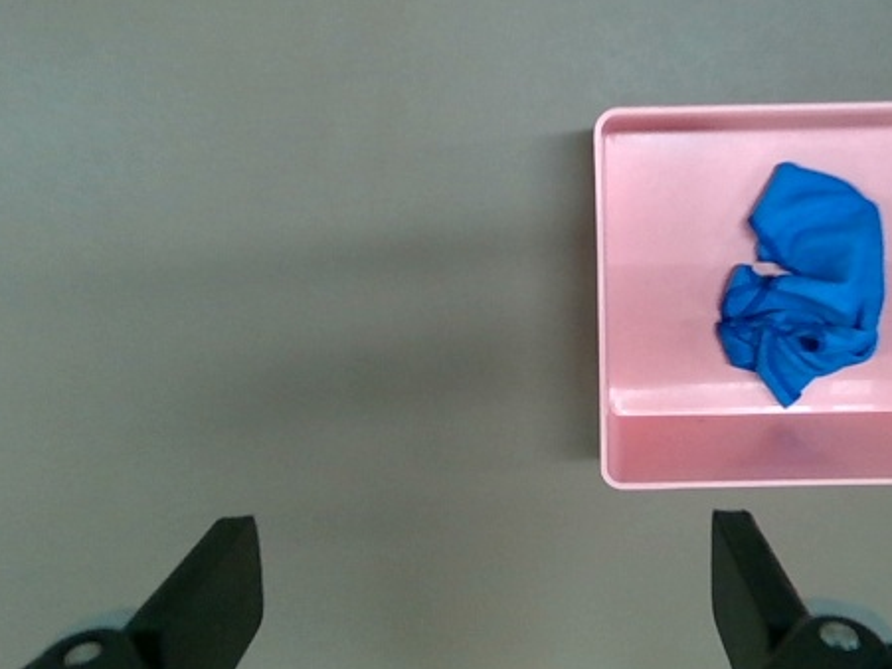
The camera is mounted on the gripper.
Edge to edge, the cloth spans 100 millimetres.
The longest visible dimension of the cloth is 161 millimetres.
